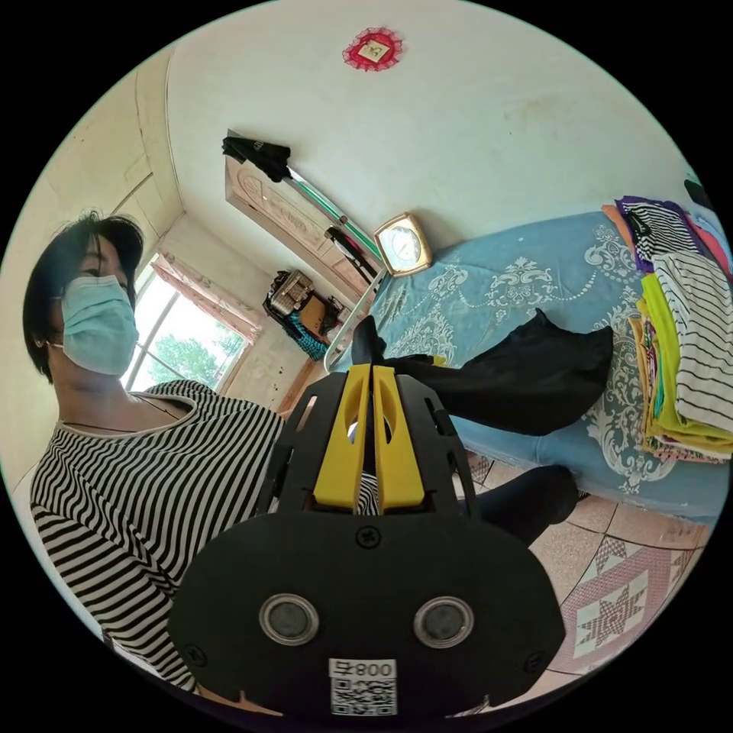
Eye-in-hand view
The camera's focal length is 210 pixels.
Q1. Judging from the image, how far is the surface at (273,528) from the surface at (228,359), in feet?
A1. 12.6 feet

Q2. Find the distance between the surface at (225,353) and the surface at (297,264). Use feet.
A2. 6.3 feet

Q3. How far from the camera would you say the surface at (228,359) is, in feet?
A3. 10.2 feet

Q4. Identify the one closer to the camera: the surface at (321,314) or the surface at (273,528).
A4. the surface at (273,528)

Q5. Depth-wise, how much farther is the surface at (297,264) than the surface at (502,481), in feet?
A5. 5.2 feet

